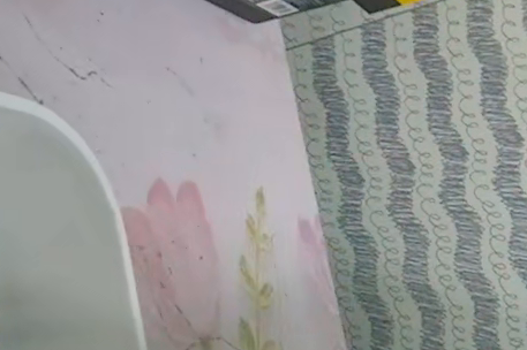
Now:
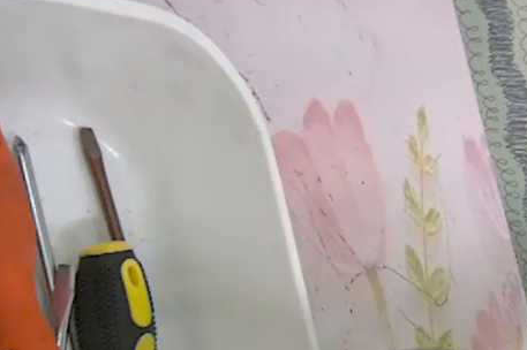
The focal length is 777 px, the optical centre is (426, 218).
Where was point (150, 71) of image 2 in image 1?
[11, 153]
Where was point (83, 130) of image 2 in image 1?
out of view
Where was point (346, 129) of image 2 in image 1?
[187, 207]
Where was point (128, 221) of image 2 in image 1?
out of view
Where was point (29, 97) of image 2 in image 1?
out of view
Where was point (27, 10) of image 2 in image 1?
out of view
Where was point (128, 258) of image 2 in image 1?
out of view
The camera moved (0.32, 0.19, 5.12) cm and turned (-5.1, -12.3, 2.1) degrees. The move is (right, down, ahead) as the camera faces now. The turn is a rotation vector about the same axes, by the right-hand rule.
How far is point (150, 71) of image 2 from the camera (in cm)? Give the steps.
Match in image 1: (11, 153)
Lens distortion: small, but non-square pixels can throw off triangulation
Estimated depth ≈ 28.3 cm
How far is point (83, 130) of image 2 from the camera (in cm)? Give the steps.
Match in image 1: out of view, so can't triangulate
Estimated depth ≈ 30.0 cm
